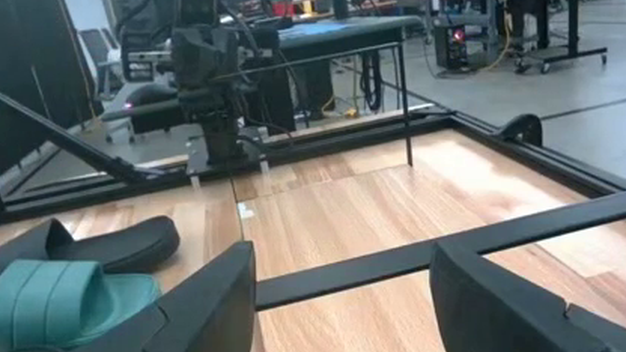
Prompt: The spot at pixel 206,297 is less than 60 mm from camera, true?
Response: No

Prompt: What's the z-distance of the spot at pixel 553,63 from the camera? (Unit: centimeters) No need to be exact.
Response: About 388 cm

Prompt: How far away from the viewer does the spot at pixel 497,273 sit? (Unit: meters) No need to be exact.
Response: About 0.09 m

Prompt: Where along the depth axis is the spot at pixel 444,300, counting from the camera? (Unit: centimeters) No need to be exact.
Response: About 10 cm

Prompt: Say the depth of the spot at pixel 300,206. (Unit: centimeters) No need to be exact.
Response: About 61 cm

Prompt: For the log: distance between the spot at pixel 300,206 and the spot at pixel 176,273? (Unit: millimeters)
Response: About 176 mm

